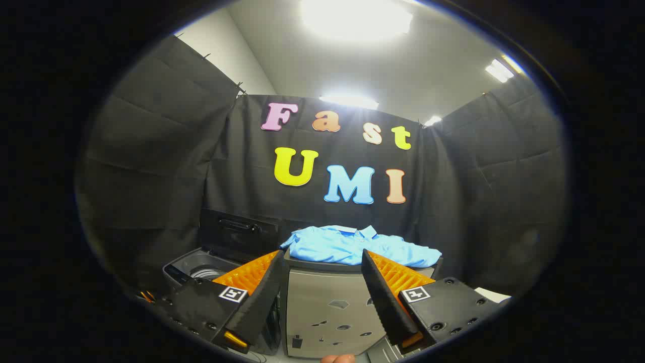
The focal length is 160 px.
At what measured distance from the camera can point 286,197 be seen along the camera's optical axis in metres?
1.15

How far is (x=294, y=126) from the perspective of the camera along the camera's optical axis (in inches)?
48.32

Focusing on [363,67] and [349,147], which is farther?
[363,67]

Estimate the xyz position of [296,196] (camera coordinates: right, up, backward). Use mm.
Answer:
(-219, -65, -1157)

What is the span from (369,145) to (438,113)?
2.24 m

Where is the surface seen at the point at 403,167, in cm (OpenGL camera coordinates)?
(65.5, 20.4, -130.0)

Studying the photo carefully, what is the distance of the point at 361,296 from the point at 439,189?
120.1 cm

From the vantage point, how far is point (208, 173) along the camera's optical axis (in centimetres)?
94.2

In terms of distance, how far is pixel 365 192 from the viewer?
121.2cm

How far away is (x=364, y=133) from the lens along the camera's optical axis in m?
1.29

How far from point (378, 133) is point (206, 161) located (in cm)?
140.1

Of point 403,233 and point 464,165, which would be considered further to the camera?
point 403,233

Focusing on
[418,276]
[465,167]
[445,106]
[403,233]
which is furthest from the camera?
[445,106]

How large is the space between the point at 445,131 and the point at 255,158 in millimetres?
1666

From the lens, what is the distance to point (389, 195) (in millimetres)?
1235

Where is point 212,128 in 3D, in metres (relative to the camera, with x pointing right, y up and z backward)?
(-0.867, 0.519, -0.942)

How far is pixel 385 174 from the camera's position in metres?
1.26

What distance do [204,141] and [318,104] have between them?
3.316ft

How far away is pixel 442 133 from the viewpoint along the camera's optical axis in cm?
119.7

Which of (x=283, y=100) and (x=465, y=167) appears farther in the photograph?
(x=283, y=100)

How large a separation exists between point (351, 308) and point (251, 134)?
4.322ft

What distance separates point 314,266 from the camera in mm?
269

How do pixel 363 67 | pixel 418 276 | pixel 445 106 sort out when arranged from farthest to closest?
1. pixel 445 106
2. pixel 363 67
3. pixel 418 276
